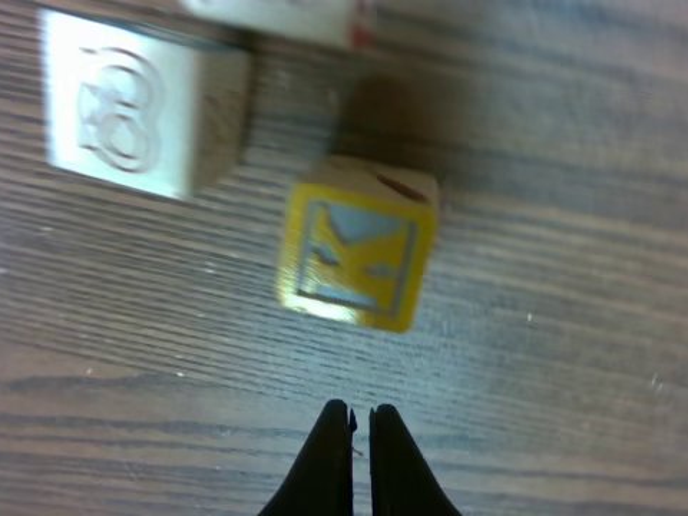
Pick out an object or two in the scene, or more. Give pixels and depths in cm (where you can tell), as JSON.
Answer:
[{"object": "yellow cube", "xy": [356, 250], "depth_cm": 9.6}, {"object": "white cube", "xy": [294, 13]}, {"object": "whitish cube", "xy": [135, 103], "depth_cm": 9.2}]

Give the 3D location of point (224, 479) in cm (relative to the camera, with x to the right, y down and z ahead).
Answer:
(-4.4, 8.2, 17.4)

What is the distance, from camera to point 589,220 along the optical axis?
0.379ft

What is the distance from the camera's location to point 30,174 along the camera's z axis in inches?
5.37

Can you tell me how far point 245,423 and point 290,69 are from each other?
0.12m

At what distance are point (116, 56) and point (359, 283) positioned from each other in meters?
0.06

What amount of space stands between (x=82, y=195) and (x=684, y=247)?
165 mm

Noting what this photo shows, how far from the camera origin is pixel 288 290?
102 millimetres

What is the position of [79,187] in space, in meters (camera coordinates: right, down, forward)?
(-0.075, -0.020, 0.136)

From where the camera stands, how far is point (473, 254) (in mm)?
124

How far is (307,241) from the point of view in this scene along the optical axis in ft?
0.32

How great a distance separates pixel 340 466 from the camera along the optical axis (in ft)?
0.22

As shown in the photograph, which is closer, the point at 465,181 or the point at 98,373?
the point at 465,181

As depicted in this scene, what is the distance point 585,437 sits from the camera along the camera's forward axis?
142mm

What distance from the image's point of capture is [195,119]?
0.307ft

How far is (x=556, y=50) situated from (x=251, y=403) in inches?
5.36

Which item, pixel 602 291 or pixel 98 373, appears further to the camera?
pixel 98 373

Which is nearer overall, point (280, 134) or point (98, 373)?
point (280, 134)
